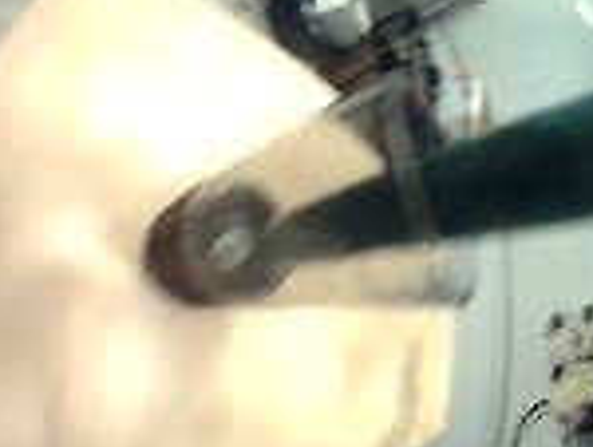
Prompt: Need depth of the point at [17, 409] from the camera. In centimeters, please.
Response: Estimated at 13.8 centimeters.

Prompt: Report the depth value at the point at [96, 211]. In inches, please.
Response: I'd estimate 9.3 inches.

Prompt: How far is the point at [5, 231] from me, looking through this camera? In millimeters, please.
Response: It's 173 millimeters away.

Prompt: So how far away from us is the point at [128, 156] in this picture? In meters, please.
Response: 0.273 meters or so.

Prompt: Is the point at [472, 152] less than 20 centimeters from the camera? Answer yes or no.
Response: Yes.

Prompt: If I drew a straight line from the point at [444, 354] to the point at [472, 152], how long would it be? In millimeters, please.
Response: Approximately 951 millimeters.

